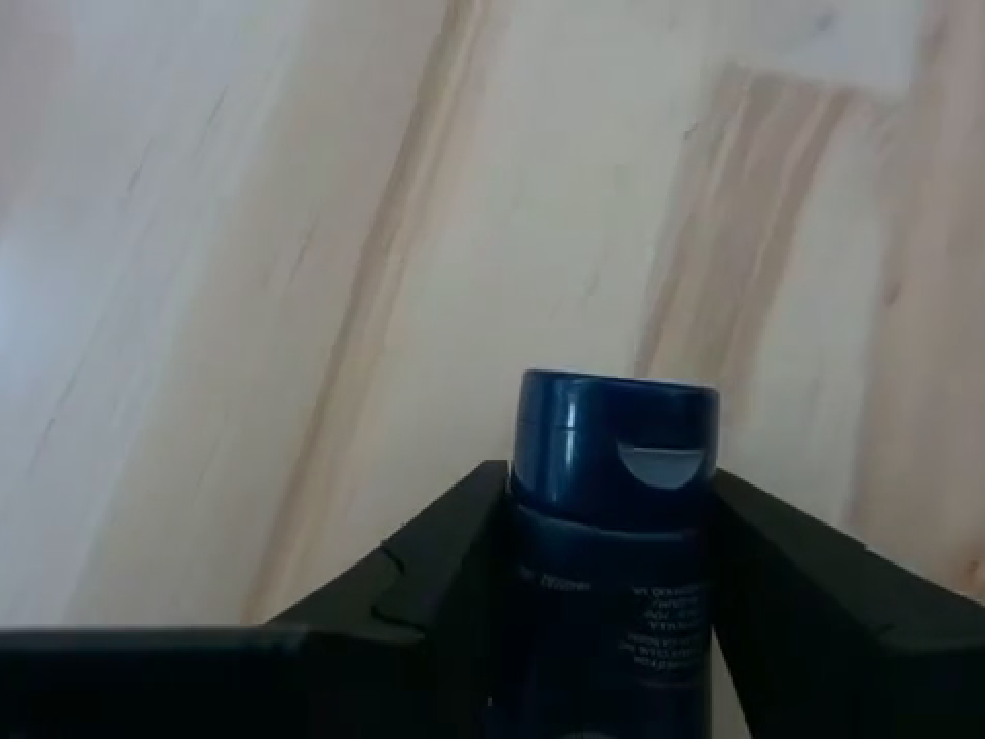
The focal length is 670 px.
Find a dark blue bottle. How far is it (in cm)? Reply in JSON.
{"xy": [612, 536], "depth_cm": 8.2}
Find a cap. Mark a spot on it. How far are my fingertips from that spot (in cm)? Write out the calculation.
Where the fingertips would meet: at (602, 491), depth ≈ 11.0 cm
Cap: at (598, 448), depth ≈ 8.4 cm
Forward = object depth - fingertip depth = 8.4 - 11.0 = -2.6 cm
Right of the fingertips ≈ -0.3 cm
Down from the fingertips ≈ -1.0 cm
Total distance = √(forward² + right² + down²) = √((-2.6)² + (-0.3)² + (-1.0)²) = 2.8 cm
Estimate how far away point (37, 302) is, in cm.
13.0
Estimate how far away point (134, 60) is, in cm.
14.3
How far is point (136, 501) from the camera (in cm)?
12.0
